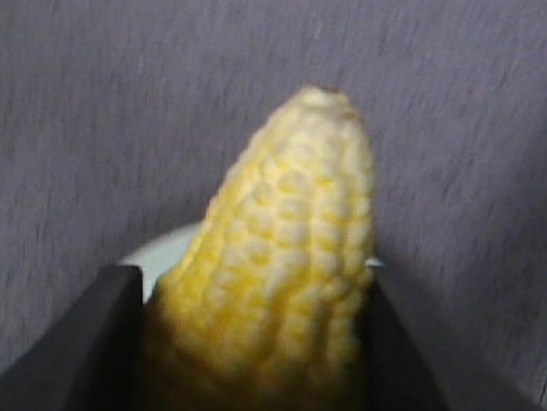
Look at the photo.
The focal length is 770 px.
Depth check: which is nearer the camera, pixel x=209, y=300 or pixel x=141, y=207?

Pixel x=209, y=300.

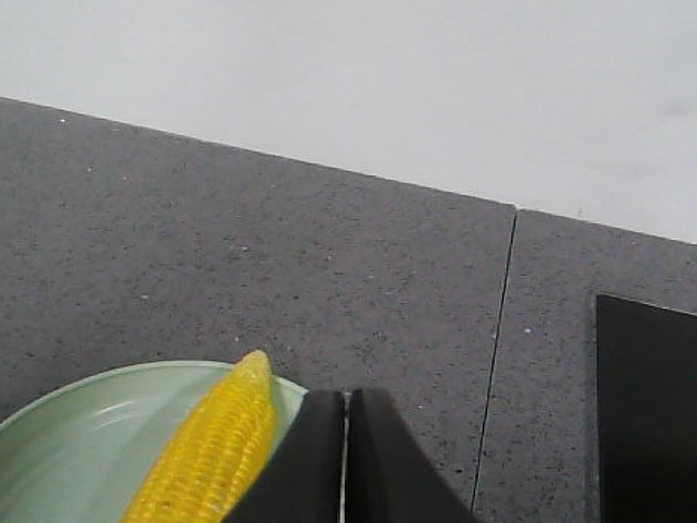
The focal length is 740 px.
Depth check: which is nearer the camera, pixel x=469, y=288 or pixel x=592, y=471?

Pixel x=592, y=471.

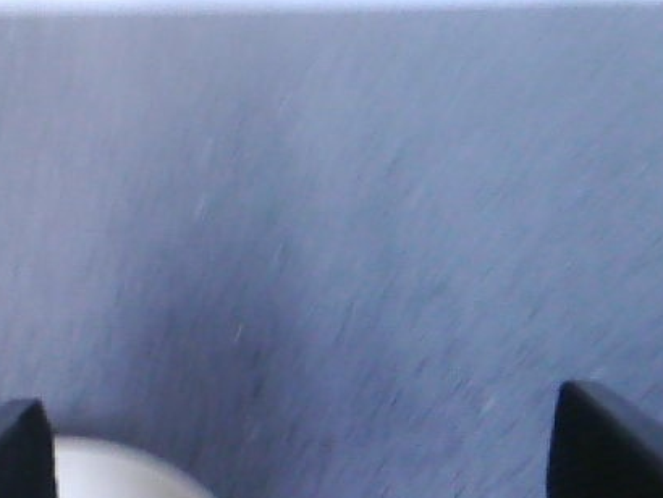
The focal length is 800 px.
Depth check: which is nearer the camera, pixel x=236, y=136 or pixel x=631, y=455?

Pixel x=631, y=455.

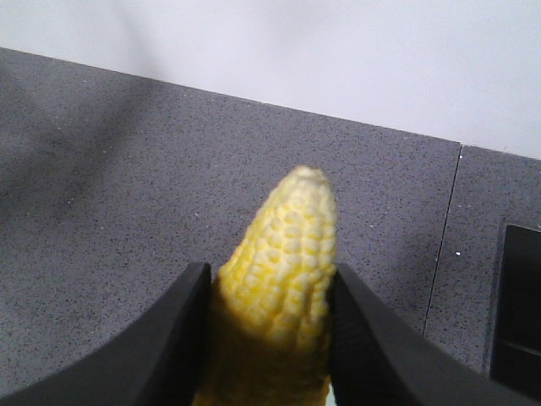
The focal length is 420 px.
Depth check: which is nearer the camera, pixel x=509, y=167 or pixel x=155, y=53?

Pixel x=509, y=167.

